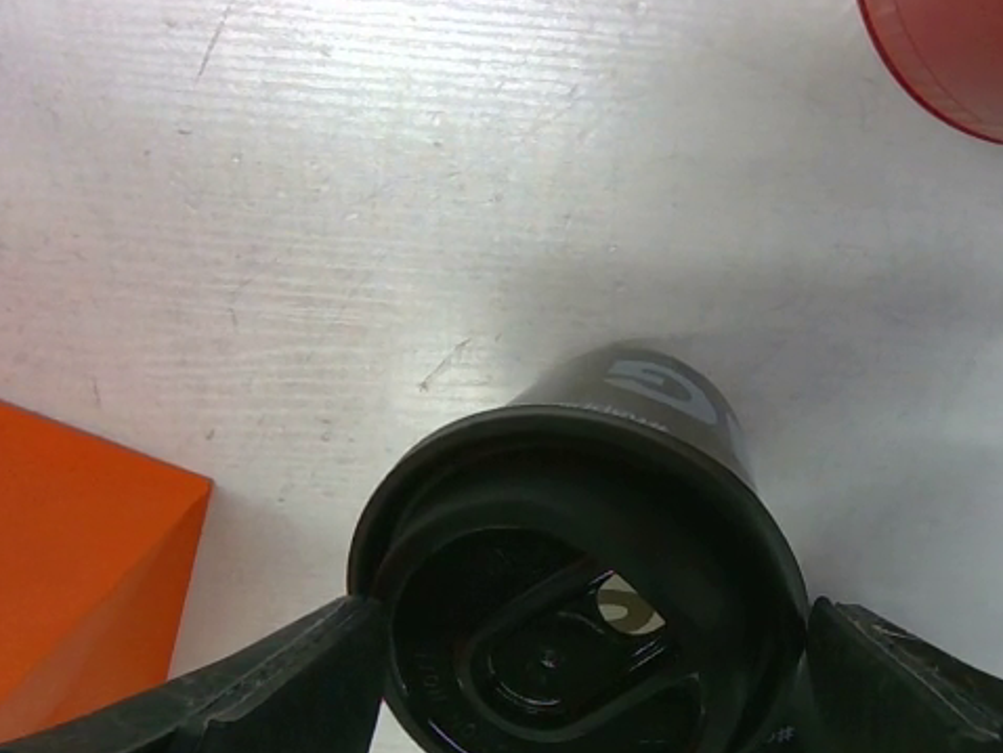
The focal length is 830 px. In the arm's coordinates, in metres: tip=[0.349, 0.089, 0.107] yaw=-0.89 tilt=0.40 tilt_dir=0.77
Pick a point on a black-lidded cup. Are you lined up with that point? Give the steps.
Black-lidded cup: at (573, 558)
Spot straight below the gripper: (583, 570)
Offset right in the picture ≈ -0.002 m
Offset up in the picture ≈ 0.005 m
Picture right, in the arm's axes = (cos(yaw), sin(yaw)) = (cos(-0.89), sin(-0.89)) = (0.629, -0.777)
Picture up, in the arm's axes = (-sin(yaw), cos(yaw)) = (0.777, 0.629)
Move = offset right × picture right + offset up × picture up = -0.002 × (0.629, -0.777) + 0.005 × (0.777, 0.629) = (0.003, 0.005) m
New position = tip + move = (0.349, 0.089) + (0.003, 0.005) = (0.352, 0.094) m
Distance to move = √(0.003² + 0.005²) = 0.006 m
Lined up (within 0.02 m)? 0.006 < 0.02, so yes
